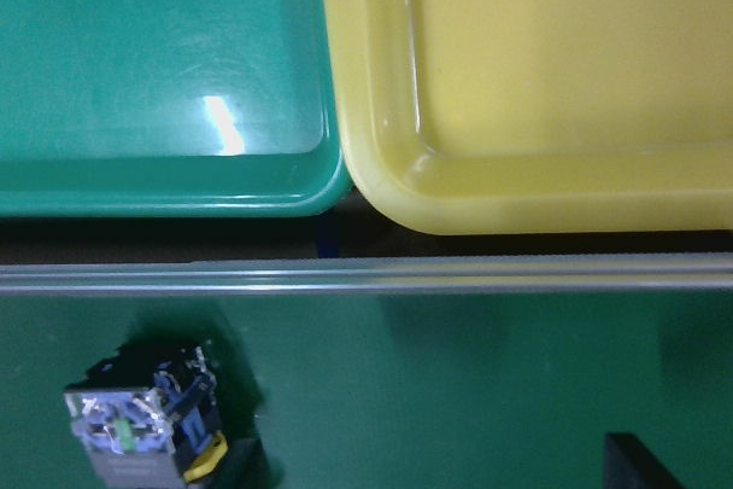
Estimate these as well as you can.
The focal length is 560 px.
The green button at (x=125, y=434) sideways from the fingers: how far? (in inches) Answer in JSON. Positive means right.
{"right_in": -4.2}

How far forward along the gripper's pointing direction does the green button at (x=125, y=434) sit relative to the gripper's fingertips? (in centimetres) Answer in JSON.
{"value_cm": 4.0}

